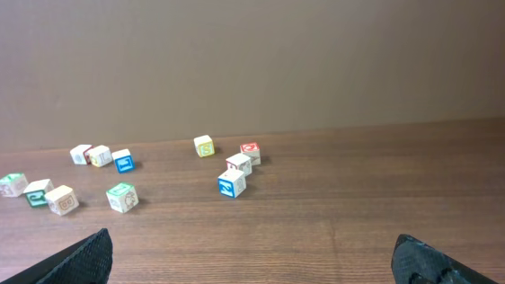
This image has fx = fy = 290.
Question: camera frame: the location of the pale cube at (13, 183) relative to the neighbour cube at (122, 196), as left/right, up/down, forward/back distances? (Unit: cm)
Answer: Left by 22.0 centimetres, up by 0.8 centimetres, forward by 7.0 centimetres.

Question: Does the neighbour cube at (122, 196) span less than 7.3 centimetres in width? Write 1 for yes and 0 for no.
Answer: 1

